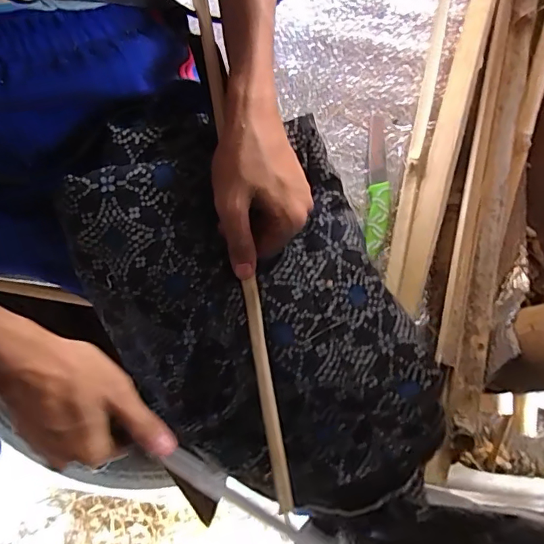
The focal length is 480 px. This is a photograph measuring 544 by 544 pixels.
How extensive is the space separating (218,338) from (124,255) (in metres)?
0.095

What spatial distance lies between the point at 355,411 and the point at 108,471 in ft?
1.351

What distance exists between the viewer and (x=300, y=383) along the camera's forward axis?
382mm

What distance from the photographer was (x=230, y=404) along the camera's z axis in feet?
1.276

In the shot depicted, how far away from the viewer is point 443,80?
1.838 feet

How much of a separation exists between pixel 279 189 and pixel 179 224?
8.0cm

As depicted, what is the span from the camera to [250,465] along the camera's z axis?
409 mm

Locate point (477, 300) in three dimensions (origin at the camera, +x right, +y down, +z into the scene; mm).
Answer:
(203, 26, 498)

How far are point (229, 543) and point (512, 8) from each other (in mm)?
987

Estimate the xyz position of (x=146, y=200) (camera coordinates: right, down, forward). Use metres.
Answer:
(-0.094, -0.053, 0.349)

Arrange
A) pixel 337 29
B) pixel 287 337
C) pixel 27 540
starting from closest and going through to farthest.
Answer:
1. pixel 287 337
2. pixel 337 29
3. pixel 27 540

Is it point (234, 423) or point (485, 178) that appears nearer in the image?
point (234, 423)

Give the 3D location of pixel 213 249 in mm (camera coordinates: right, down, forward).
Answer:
(-45, -17, 359)

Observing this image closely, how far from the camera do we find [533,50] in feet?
1.896

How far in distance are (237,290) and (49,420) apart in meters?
0.157

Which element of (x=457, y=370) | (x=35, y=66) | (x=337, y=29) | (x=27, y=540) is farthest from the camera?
(x=27, y=540)

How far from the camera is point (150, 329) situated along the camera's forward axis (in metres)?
0.376

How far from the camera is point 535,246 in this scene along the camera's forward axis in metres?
0.571

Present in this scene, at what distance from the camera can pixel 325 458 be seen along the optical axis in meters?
0.395

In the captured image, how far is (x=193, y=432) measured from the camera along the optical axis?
1.332 feet

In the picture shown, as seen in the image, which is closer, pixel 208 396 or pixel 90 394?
pixel 90 394

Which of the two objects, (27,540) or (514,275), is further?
(27,540)

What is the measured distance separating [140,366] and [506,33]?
55.5cm
